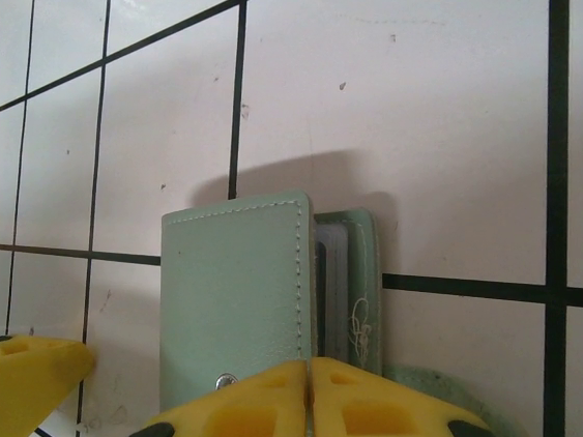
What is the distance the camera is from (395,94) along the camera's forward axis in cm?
11.3

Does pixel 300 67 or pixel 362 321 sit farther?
pixel 300 67

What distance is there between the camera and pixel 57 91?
0.245 metres

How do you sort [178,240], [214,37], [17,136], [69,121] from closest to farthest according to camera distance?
[178,240] → [214,37] → [69,121] → [17,136]

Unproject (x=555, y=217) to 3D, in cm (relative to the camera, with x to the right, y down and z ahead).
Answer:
(5.7, 0.0, 8.7)

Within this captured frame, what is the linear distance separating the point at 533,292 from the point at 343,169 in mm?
59

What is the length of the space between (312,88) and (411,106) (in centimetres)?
3.5

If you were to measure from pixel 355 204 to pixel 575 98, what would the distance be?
57mm

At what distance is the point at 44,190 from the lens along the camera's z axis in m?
0.246

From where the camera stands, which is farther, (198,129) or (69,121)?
(69,121)

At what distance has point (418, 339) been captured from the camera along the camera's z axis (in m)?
0.103

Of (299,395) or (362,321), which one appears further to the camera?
(362,321)

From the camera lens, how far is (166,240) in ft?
0.437

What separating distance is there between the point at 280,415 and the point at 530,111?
0.276 feet

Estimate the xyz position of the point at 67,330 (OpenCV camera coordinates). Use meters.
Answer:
(-0.118, 0.059, 0.214)

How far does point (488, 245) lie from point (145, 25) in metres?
0.179

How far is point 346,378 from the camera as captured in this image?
7.9cm

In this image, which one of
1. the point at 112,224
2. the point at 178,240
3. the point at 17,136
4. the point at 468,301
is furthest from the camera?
the point at 17,136

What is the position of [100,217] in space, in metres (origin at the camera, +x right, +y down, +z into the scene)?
(-0.094, 0.000, 0.203)

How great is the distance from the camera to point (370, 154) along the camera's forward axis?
0.116 meters

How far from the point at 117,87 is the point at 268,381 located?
17.8 centimetres

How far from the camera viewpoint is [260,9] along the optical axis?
0.485ft

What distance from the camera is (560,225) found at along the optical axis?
0.284 ft
